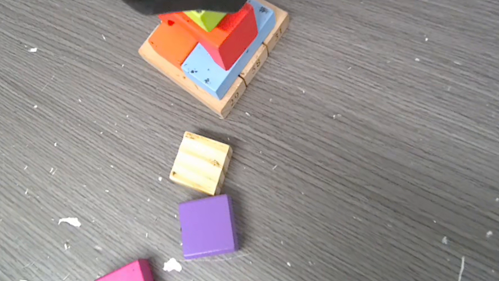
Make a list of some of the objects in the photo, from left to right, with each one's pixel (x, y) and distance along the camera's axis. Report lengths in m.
- light wooden cube: [201, 164], 0.227 m
- purple cube: [207, 224], 0.214 m

